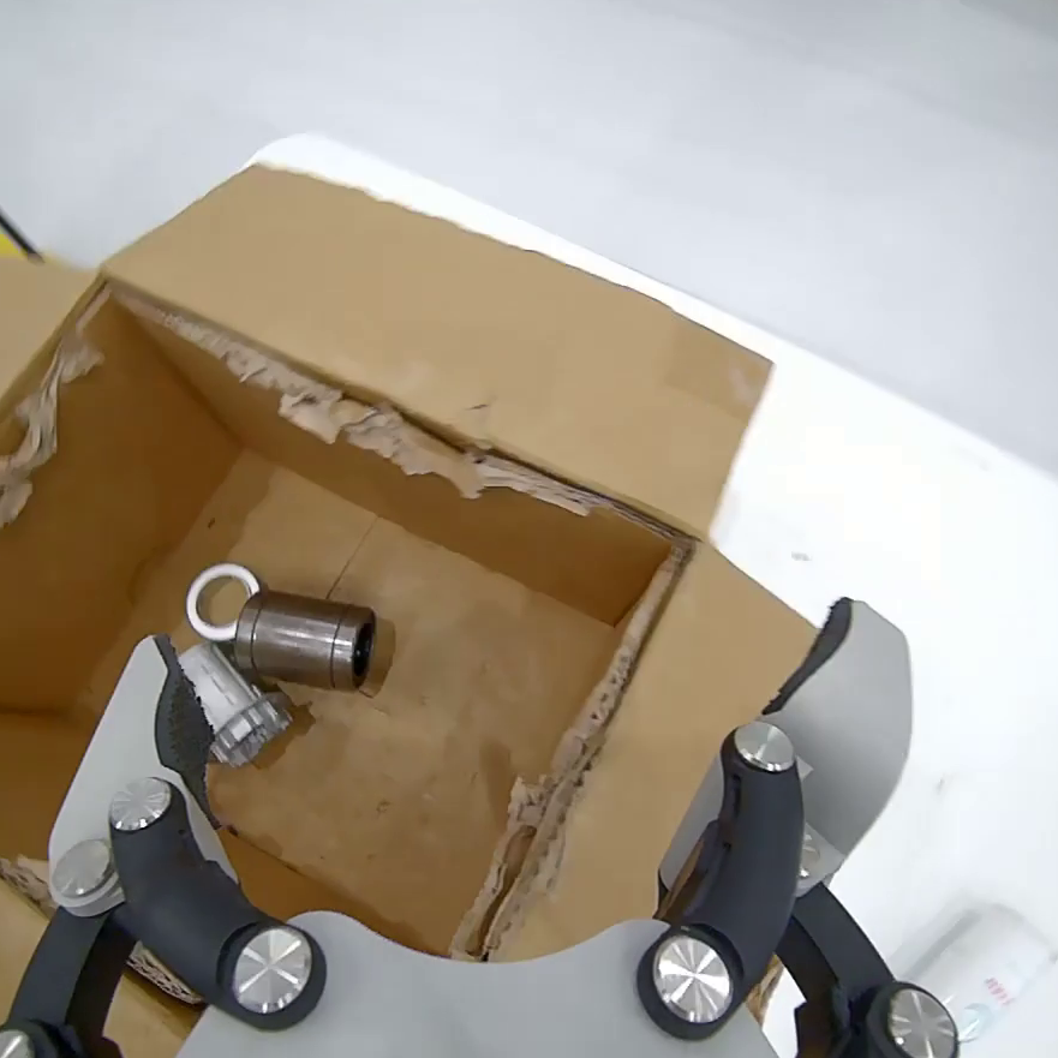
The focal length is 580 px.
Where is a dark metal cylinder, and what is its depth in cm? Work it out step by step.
Location: (288, 637)
Opposite edges: (296, 682), (311, 598)
Size in the image = √((311 - 296)² + (682 - 598)²) = 85 px
Actual size ≈ 4.9 cm
Depth = focal length × actual size / size in the image = 580 × 4.9 / 85 = 33.4 cm
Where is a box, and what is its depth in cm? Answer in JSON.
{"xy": [347, 394], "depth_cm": 24.7}
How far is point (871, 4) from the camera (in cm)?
146.6
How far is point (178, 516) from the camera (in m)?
0.39
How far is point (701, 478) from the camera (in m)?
0.23
